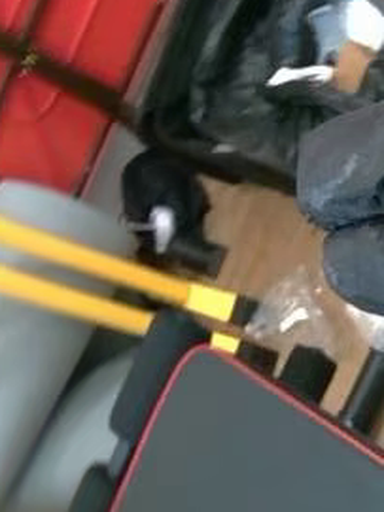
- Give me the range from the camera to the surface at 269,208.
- ~121.1 centimeters.
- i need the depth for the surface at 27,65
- ~121.5 centimeters.
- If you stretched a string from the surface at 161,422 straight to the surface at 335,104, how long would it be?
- ~45.8 centimeters.
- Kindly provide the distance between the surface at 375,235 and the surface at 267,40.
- ~103.4 centimeters.
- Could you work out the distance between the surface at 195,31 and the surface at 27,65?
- ~30.6 centimeters.
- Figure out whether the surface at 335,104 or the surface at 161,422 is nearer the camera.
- The surface at 161,422.
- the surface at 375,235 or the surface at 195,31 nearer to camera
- The surface at 375,235.
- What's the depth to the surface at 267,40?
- ~106.6 centimeters.
